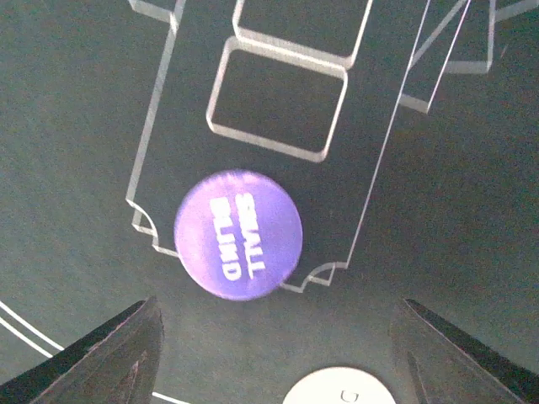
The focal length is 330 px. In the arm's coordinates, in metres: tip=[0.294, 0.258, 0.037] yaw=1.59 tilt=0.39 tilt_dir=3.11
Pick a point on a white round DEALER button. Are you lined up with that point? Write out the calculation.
White round DEALER button: at (332, 385)
Going straight down, the gripper lands at: (273, 288)
Offset right in the image ≈ 0.022 m
Offset up in the image ≈ -0.040 m
Image right, in the arm's axes = (cos(yaw), sin(yaw)) = (cos(1.59), sin(1.59)) = (-0.019, 1.000)
Image up, in the arm's axes = (-sin(yaw), cos(yaw)) = (-1.000, -0.019)
Move = offset right × image right + offset up × image up = 0.022 × (-0.019, 1.000) + (-0.040) × (-1.000, -0.019) = (0.040, 0.023) m
New position = tip + move = (0.294, 0.258) + (0.040, 0.023) = (0.334, 0.281) m
Distance to move = √(0.040² + 0.023²) = 0.046 m
Lined up (within 0.02 m)? 0.046 ≥ 0.02, so no
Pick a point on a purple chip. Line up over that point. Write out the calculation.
Purple chip: at (238, 233)
Going straight down, the gripper lands at: (273, 288)
Offset right in the image ≈ -0.014 m
Offset up in the image ≈ 0.020 m
Image right, in the arm's axes = (cos(yaw), sin(yaw)) = (cos(1.59), sin(1.59)) = (-0.019, 1.000)
Image up, in the arm's axes = (-sin(yaw), cos(yaw)) = (-1.000, -0.019)
Move = offset right × image right + offset up × image up = -0.014 × (-0.019, 1.000) + 0.020 × (-1.000, -0.019) = (-0.020, -0.014) m
New position = tip + move = (0.294, 0.258) + (-0.020, -0.014) = (0.274, 0.244) m
Distance to move = √((-0.020)² + (-0.014)²) = 0.024 m
Already lined up (within 0.02 m)? 0.024 ≥ 0.02, so no
